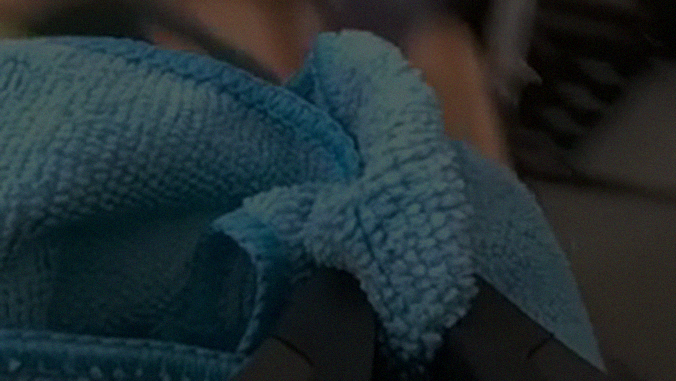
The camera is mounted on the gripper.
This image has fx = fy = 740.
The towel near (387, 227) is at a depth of 8.7 cm.
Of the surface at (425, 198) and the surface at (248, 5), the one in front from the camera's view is the surface at (425, 198).
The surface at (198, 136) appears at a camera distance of 11.1 cm.
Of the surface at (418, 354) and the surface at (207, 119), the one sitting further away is the surface at (207, 119).
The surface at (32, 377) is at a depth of 8.8 cm.
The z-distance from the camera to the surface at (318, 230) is 9.3 cm.
